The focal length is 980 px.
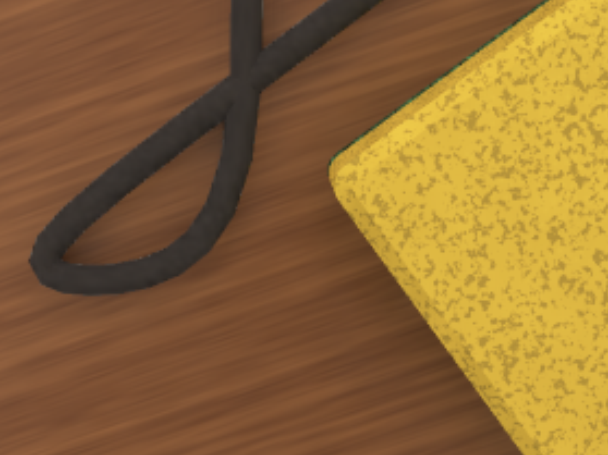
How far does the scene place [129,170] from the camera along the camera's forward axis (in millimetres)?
139

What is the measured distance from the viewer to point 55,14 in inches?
5.54

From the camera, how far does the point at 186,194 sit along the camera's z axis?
144 mm

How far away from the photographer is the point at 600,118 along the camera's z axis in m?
0.113

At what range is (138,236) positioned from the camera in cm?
14.5
